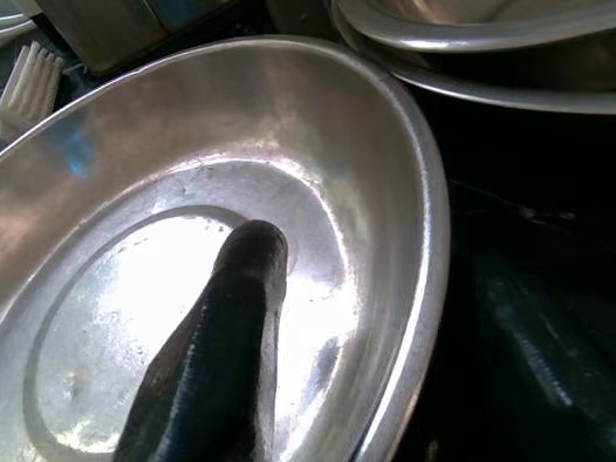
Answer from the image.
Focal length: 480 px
### Find the depth of the steel bowl located at (149, 284).
[A] 5.0 cm
[B] 8.9 cm
[C] 15.9 cm
[D] 2.8 cm
C

### please estimate depth for pixel (29, 286)
[A] 18.6 cm
[B] 39.8 cm
A

### Which lies at a shorter distance from the camera: pixel (220, 58) or pixel (146, 34)?
[A] pixel (146, 34)
[B] pixel (220, 58)
B

